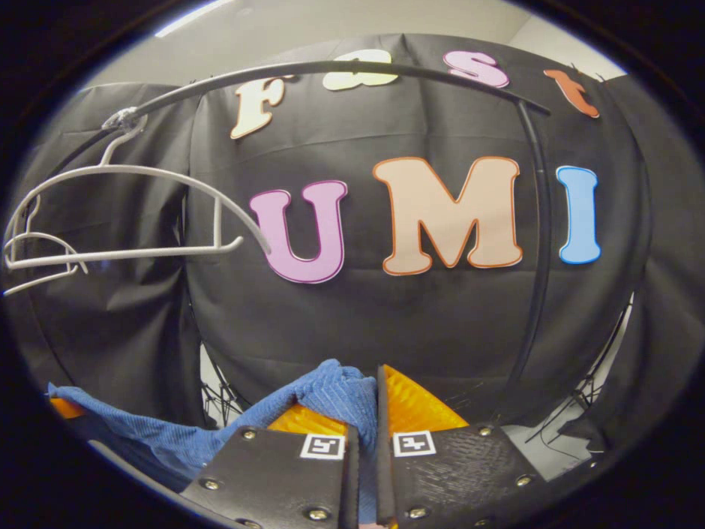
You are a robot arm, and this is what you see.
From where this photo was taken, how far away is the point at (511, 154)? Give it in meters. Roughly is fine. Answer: 0.43
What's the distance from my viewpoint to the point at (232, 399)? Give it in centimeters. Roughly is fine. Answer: 77
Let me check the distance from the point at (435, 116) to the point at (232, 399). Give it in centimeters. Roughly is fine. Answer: 132
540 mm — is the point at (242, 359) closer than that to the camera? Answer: no
